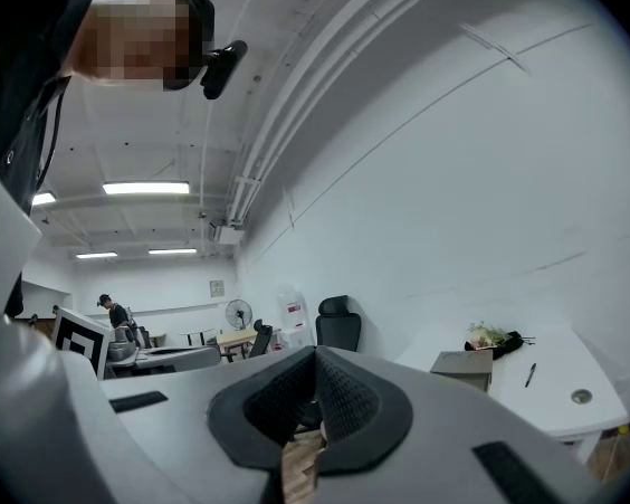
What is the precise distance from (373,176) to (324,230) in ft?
2.314

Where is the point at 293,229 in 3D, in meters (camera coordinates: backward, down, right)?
(-2.202, -0.297, -0.287)

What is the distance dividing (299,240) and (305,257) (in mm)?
240

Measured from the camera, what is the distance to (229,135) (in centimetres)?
216.6

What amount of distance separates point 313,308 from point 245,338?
1635 mm

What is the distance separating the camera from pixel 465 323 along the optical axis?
69.0 cm

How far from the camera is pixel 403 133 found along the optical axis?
0.977 m

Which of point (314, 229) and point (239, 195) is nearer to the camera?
point (314, 229)

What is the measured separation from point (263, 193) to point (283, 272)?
67.05 inches

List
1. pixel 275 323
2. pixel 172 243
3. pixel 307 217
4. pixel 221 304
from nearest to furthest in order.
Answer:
pixel 307 217 → pixel 275 323 → pixel 172 243 → pixel 221 304

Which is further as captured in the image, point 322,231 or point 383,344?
point 322,231

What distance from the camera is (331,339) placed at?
4.528ft

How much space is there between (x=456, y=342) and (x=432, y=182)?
946 mm

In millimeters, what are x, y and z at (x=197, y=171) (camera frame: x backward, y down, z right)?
(-2540, -1480, -2118)

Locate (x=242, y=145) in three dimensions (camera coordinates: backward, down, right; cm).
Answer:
(-214.9, -156.5, -104.6)

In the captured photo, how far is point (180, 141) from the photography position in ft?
6.228

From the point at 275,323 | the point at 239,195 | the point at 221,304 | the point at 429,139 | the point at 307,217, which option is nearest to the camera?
the point at 429,139

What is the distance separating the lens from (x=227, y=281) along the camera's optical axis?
5.277 meters

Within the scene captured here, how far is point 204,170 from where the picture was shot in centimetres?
259.6

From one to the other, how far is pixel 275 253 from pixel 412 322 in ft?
7.266

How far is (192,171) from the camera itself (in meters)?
2.510

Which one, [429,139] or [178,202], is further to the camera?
[178,202]

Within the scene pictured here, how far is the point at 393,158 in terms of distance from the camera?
1.061 m
